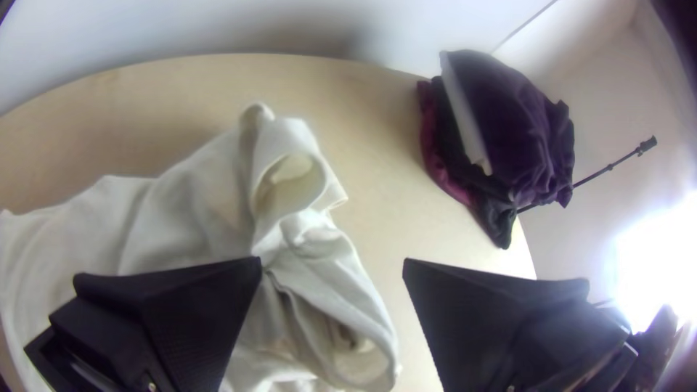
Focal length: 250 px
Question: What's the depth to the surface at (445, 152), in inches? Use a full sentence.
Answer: The camera sees the surface at (445, 152) at a depth of 11.8 inches.

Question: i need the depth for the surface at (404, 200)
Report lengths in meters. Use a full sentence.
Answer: The range from the camera to the surface at (404, 200) is 0.267 meters.

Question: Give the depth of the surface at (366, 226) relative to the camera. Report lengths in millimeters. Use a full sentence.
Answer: The depth of the surface at (366, 226) is 231 millimeters.

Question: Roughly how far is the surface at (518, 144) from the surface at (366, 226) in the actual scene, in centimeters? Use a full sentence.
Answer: As the crow flies, the surface at (518, 144) to the surface at (366, 226) is 19.6 centimeters.

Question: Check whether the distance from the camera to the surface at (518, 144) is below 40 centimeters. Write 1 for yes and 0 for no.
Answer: 1

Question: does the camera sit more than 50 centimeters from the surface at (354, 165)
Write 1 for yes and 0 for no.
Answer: 0

